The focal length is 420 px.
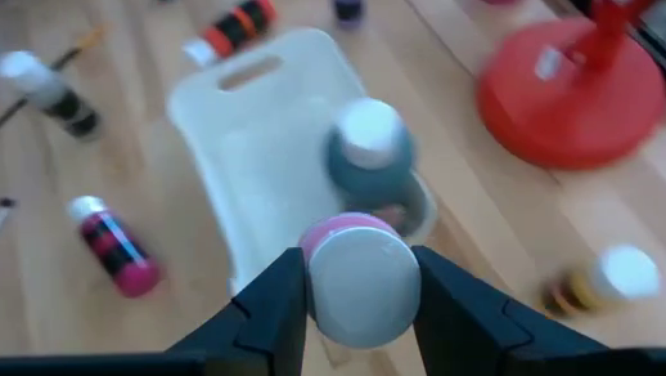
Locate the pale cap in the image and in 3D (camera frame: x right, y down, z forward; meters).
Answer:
(360, 280), at (0.006, 0.020, 0.090)

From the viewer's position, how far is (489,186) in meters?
0.353

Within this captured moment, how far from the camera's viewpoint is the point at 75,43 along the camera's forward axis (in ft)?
1.555

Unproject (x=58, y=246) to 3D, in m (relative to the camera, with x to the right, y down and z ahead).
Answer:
(-0.249, 0.053, 0.371)

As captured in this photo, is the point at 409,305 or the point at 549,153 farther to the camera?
the point at 549,153

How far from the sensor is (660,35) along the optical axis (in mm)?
377

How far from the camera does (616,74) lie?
352mm

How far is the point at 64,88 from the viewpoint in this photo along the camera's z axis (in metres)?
0.363

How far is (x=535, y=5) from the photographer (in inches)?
16.70

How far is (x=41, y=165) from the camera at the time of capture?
1.345ft

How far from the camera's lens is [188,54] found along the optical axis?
44.8 centimetres

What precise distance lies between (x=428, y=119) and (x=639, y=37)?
0.198 m

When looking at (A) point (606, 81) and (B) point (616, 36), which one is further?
(A) point (606, 81)

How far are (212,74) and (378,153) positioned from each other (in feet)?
0.630

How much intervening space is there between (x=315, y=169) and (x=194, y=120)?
11.0 centimetres

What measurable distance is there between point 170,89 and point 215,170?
0.123 m

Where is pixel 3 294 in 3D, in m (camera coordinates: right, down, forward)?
(-0.291, 0.094, 0.359)

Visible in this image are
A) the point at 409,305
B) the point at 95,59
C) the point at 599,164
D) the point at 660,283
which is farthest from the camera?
the point at 95,59
